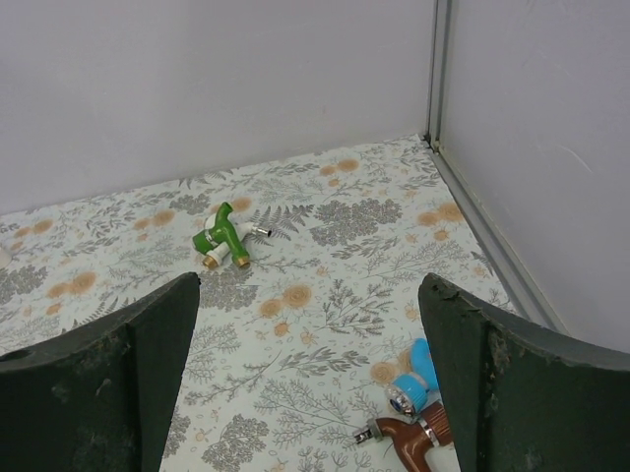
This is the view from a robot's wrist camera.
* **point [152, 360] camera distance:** 106 mm
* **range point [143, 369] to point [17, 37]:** 717 mm
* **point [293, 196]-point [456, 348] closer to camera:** Point [456, 348]
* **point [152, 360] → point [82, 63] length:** 688 mm
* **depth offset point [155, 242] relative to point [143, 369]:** 567 mm
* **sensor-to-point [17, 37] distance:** 583 mm
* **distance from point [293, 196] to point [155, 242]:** 255 mm
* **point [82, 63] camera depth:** 619 mm
